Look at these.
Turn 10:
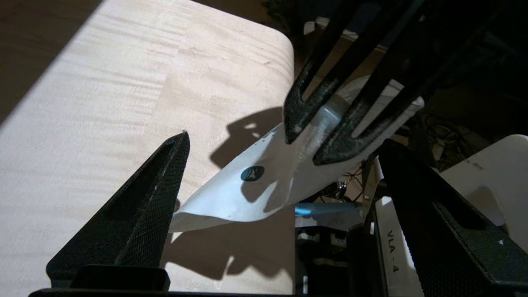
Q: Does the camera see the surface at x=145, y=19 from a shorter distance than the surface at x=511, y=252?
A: No.
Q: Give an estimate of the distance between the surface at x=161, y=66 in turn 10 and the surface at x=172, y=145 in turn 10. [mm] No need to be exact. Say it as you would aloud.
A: One hundred sixty millimetres.
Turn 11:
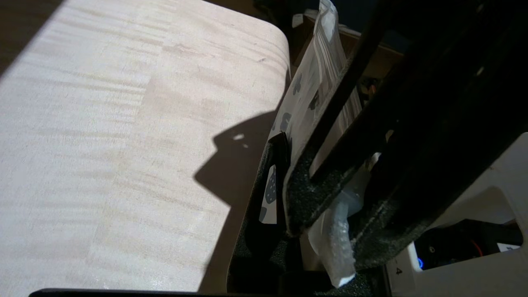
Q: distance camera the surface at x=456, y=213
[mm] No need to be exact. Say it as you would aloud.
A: Three hundred thirty-five millimetres.
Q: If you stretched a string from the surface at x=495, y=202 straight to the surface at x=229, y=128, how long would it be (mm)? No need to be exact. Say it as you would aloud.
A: Two hundred ninety-seven millimetres.
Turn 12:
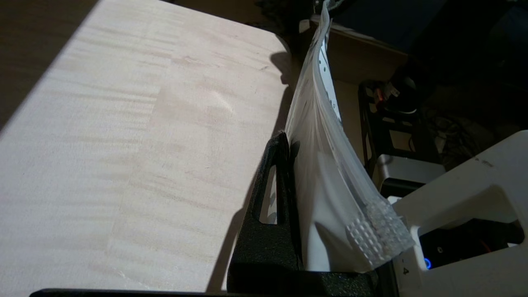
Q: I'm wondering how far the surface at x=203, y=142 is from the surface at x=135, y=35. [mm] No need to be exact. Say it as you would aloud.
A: One hundred thirty-two millimetres.
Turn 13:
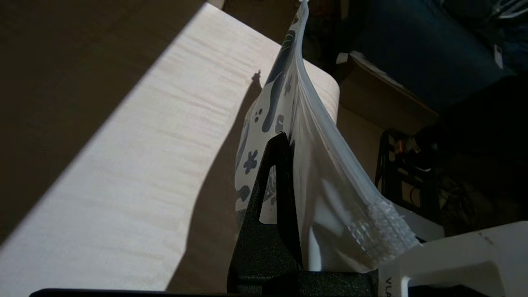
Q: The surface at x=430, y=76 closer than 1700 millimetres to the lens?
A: Yes.
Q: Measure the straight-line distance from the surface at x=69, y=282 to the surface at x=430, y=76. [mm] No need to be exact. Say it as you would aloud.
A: One thousand four hundred sixty-nine millimetres.
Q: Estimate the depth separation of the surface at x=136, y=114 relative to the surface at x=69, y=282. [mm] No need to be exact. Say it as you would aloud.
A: Sixty-six millimetres.
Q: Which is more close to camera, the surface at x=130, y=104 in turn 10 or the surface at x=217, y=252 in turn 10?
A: The surface at x=217, y=252 in turn 10.
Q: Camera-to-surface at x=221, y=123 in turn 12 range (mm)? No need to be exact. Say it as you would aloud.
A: Two hundred twenty-five millimetres.
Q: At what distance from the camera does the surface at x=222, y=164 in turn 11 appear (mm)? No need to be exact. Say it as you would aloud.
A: One hundred eighty-nine millimetres.
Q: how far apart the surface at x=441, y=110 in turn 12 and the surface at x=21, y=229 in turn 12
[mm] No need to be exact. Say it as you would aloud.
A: Two thousand thirty millimetres.
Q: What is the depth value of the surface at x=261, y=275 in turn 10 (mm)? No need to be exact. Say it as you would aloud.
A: One hundred seventy-six millimetres.
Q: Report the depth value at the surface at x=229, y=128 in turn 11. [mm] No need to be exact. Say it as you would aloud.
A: Two hundred seven millimetres.
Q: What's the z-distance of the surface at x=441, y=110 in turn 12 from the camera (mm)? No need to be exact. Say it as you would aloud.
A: One thousand seven hundred nine millimetres.
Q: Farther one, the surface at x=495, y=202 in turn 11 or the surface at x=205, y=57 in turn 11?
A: The surface at x=495, y=202 in turn 11.
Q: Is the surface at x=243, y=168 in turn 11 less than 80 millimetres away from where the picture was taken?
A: No.
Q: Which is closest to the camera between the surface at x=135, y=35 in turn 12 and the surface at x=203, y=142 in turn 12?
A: The surface at x=203, y=142 in turn 12.
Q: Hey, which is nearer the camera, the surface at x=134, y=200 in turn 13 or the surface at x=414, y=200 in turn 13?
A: The surface at x=134, y=200 in turn 13.
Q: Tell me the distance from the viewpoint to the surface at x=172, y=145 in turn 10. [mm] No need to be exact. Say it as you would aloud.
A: One hundred nine millimetres.
